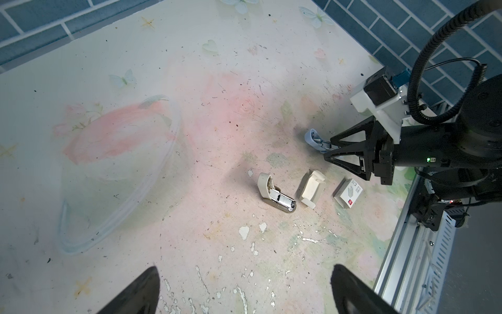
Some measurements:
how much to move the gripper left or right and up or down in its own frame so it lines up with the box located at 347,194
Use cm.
Right 21 centimeters, down 11 centimeters.
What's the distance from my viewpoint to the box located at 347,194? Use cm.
35 centimeters.
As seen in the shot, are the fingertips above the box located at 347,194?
No.
